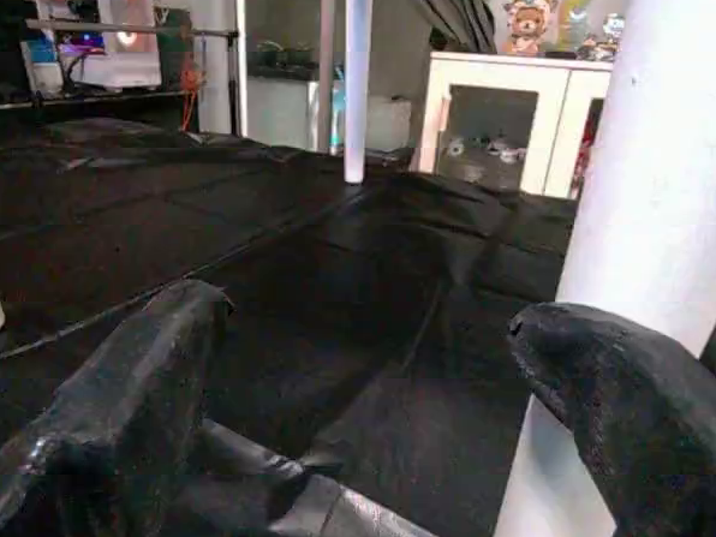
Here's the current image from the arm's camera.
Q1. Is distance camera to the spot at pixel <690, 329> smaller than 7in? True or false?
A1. True

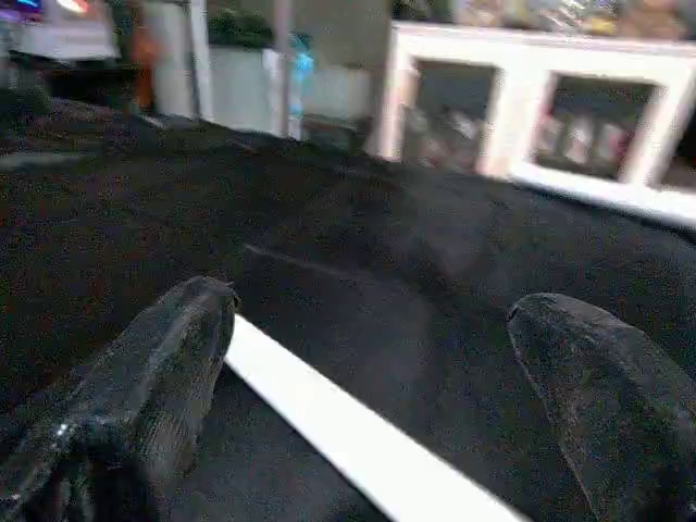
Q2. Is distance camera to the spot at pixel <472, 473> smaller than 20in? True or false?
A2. True

